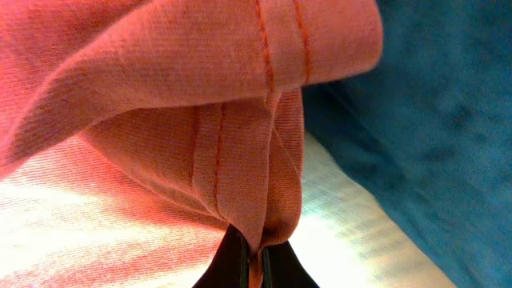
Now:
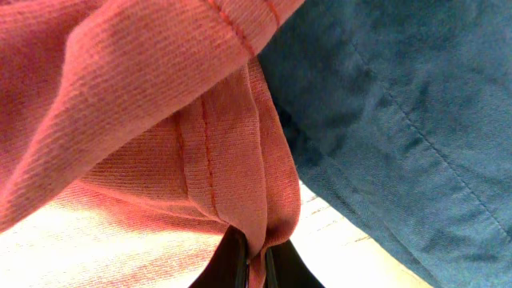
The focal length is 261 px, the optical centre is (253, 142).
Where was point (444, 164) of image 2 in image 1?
out of view
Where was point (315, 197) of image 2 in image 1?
[384, 217]
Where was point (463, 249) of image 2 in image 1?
out of view
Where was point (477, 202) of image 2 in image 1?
out of view
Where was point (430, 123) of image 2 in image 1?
out of view
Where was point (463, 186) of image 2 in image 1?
out of view
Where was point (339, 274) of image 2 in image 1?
out of view
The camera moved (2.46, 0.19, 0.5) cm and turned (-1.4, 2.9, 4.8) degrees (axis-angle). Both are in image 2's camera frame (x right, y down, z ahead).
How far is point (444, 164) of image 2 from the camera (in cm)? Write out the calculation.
In image 1: out of view, so can't triangulate
Estimated depth ≈ 8.5 cm
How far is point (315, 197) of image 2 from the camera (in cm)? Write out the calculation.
In image 1: (384, 217)
Lens distortion: small
Corrected for the turn = (384, 217) rotated by (1.4, -2.9, -4.8) degrees = (372, 198)
Disparity in x = 372 - 315 = 57 px
Pixels from centre = 372 - 253 = 119 px
Depth = (focal length × move right - pixels from centre × move ahead) / disparity = (261 × 2.46 - 119 × 0.5) / 57 = (642.06 - 59.5) / 57 = 582.56 / 57 = 10.2 cm
